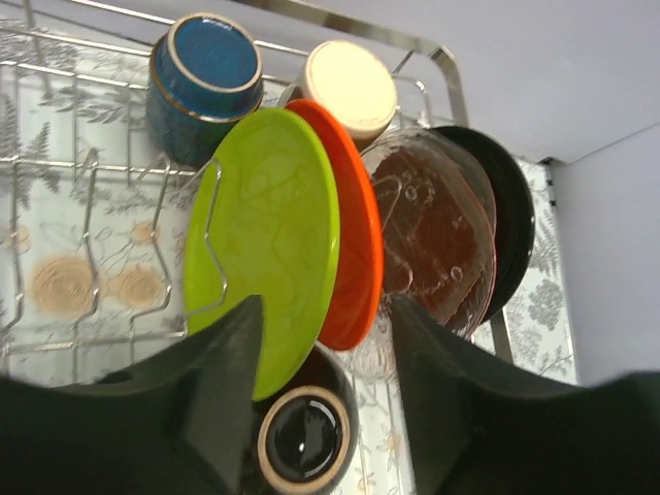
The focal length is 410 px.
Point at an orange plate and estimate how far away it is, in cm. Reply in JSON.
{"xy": [356, 296], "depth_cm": 20.7}
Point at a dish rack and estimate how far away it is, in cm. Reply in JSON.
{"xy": [131, 196], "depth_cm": 28.1}
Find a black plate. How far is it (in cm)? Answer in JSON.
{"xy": [514, 234], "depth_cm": 24.1}
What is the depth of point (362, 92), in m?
0.249
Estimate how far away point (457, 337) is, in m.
0.100
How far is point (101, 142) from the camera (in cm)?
27.9
